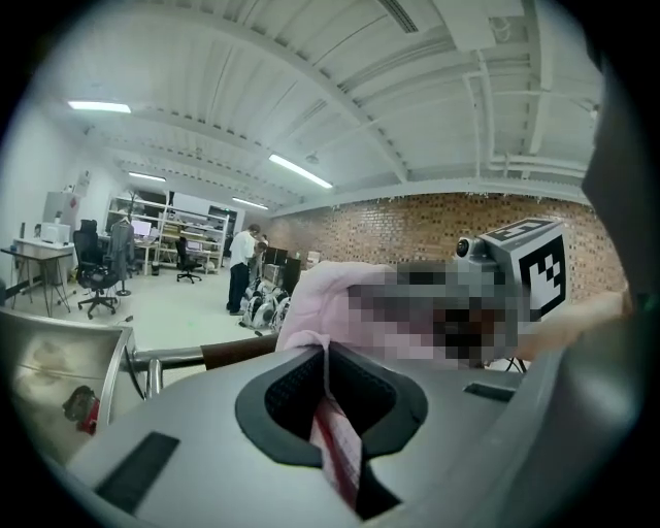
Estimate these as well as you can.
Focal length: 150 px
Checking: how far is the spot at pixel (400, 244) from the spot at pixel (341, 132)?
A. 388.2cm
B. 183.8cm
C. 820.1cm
B. 183.8cm
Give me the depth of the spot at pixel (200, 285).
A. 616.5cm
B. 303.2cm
B. 303.2cm
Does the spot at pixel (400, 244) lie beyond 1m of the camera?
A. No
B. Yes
B. Yes
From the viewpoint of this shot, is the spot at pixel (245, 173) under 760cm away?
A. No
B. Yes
B. Yes
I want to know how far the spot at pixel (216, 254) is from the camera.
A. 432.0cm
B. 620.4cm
A. 432.0cm
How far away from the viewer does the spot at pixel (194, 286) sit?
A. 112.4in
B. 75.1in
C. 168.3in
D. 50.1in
A. 112.4in
